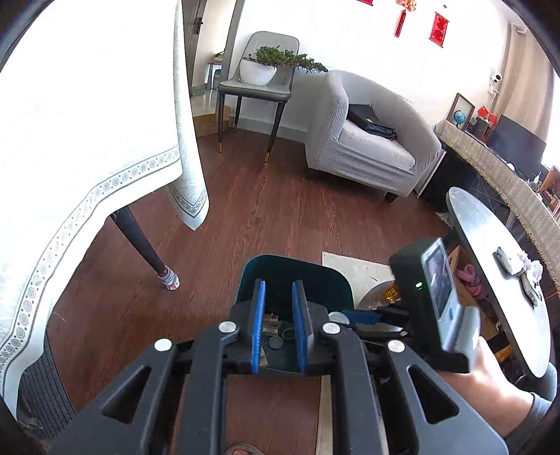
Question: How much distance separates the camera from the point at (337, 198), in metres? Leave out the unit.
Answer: 1.145

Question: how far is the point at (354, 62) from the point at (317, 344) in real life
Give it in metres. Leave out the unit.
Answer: 1.673

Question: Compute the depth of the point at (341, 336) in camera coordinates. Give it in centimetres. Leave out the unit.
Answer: 7.2

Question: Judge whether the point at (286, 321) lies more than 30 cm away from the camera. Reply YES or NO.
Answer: YES.

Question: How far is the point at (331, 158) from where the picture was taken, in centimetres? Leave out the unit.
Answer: 102.5

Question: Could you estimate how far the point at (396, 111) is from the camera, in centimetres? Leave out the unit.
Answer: 109.6

